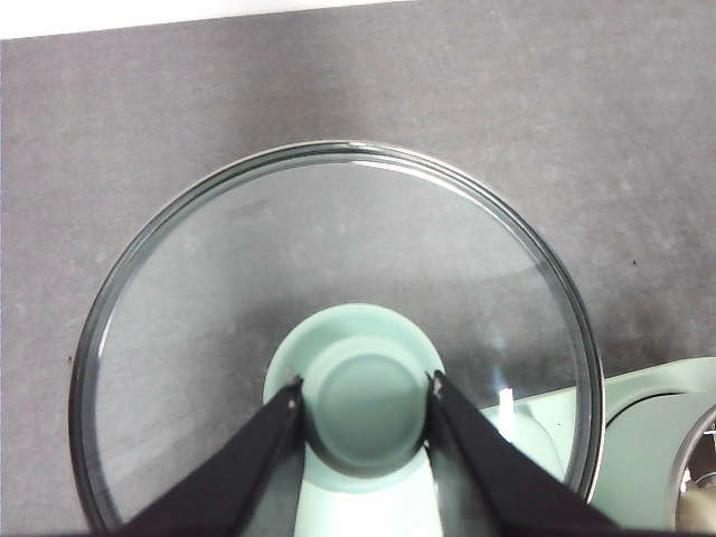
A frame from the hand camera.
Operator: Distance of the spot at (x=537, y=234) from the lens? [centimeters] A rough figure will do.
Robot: 16 cm
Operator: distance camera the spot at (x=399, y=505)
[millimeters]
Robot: 150 mm
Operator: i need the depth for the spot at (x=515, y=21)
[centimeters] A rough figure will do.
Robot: 50 cm
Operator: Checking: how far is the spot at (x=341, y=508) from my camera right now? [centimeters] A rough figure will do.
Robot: 15 cm
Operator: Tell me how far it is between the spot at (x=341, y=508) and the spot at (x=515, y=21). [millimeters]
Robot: 494 mm
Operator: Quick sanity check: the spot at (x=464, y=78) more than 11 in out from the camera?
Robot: yes
